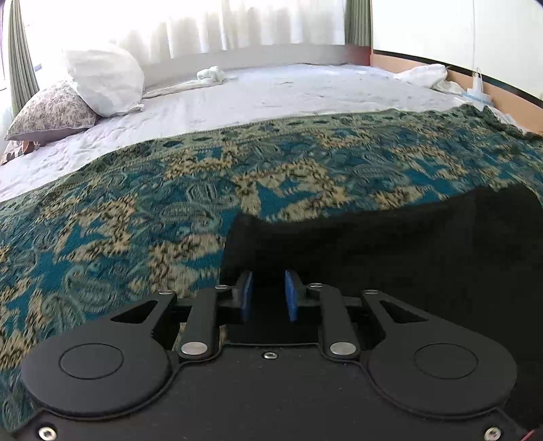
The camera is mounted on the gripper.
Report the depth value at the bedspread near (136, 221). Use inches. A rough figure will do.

10

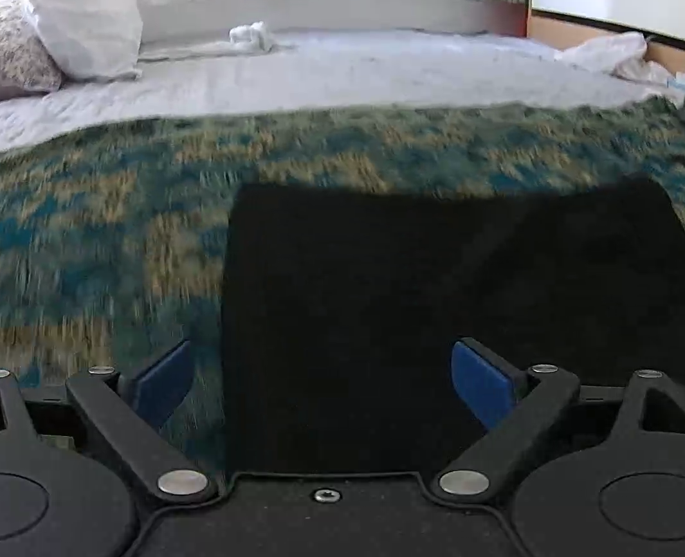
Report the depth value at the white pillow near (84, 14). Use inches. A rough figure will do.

32

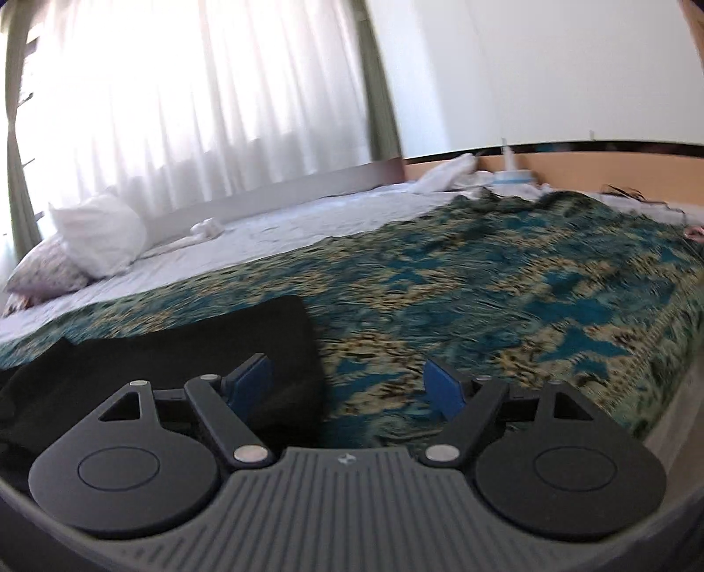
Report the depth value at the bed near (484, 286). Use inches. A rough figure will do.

12

